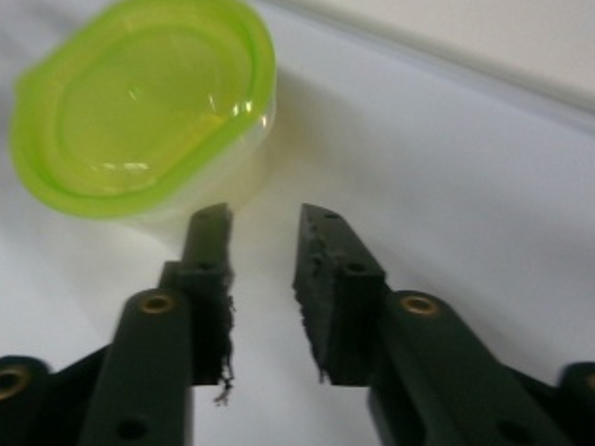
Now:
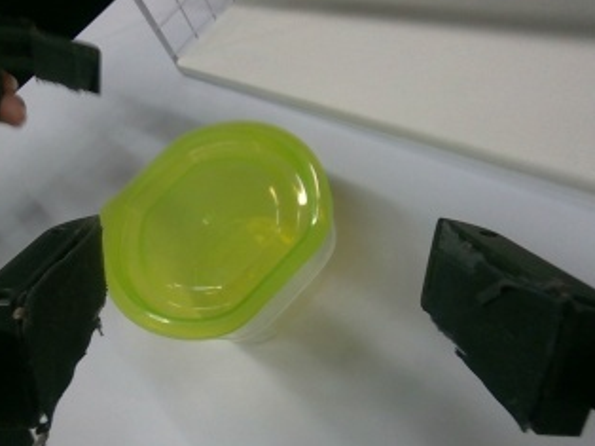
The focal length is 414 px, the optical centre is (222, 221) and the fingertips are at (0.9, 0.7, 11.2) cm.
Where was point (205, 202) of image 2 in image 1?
[134, 74]
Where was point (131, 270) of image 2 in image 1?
[43, 146]
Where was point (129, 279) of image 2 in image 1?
[40, 155]
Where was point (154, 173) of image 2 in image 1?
[81, 40]
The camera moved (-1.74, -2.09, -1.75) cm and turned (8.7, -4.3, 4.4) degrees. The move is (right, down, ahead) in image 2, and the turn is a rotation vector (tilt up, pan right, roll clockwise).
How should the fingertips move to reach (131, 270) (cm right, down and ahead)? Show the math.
In image 1: (43, 146)
Lens distortion: small
With the camera's turn undone = (43, 146) rotated by (-8.7, 4.3, -4.4) degrees = (78, 223)
Disparity in x = 78 − 131 = -53 px
Pixels from centre = 78 − 222 = -144 px
Depth = (focal length × move right − pixels from centre × move ahead) / disparity = (414 × (-1.74) − (-144) × (-1.75)) / (-53) = (-720.36 − 252) / (-53) = -972.36 / (-53) = 18.3 cm
Right of the camera = (x − centre x) × depth / focal length = (131 − 222) × 18.3 / 414 = -4.0 cm
Down from the camera = (y − centre y) × depth / focal length = (270 − 221) × 18.3 / 414 = 2.2 cm
Offset = (right, down, depth) − fingertips = (-4.0, 2.2, 18.3) − (0.9, 0.7, 11.2) = (-4.9, 1.5, 7.1) cm
Would the fingertips close on that exact spot? no
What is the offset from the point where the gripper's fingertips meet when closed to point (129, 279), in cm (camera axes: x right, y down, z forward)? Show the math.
In image 1: (40, 155)
Lens distortion: small
With the camera's turn undone = (40, 155) rotated by (-8.7, 4.3, -4.4) degrees = (76, 232)
Disparity in x = 76 − 129 = -53 px
Pixels from centre = 76 − 222 = -146 px
Depth = (focal length × move right − pixels from centre × move ahead) / disparity = (414 × (-1.74) − (-146) × (-1.75)) / (-53) = (-720.36 − 255.5) / (-53) = -975.86 / (-53) = 18.4 cm
Right of the camera = (x − centre x) × depth / focal length = (129 − 222) × 18.4 / 414 = -4.1 cm
Down from the camera = (y − centre y) × depth / focal length = (279 − 221) × 18.4 / 414 = 2.6 cm
Offset = (right, down, depth) − fingertips = (-4.1, 2.6, 18.4) − (0.9, 0.7, 11.2) = (-5.0, 1.9, 7.2) cm
Would the fingertips close on that exact spot? no
